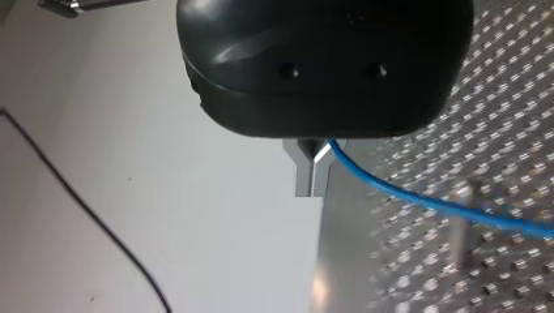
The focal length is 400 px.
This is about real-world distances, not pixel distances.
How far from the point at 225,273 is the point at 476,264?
0.699 feet

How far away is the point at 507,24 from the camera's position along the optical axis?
14.99 inches

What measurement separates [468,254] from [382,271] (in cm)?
6.6

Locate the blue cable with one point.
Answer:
(417, 201)

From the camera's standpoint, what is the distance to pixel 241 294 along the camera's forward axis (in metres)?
0.357

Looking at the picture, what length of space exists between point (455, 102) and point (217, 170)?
24.3 centimetres

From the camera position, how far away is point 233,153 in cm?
42.7

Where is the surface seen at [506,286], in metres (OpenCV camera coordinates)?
(0.163, 0.085, 0.289)

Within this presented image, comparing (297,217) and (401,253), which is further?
(297,217)

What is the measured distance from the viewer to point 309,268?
1.131 feet

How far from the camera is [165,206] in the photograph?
436 mm

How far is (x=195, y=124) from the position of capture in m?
0.467

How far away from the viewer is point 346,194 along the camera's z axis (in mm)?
360

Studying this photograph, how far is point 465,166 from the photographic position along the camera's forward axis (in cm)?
33.5

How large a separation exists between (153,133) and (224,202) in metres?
0.151

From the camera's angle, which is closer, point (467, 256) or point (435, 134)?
point (467, 256)

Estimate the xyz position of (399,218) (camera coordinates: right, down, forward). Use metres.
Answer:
(0.099, 0.042, 0.335)

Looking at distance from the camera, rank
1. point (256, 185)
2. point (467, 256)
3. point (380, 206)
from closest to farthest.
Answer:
1. point (467, 256)
2. point (380, 206)
3. point (256, 185)
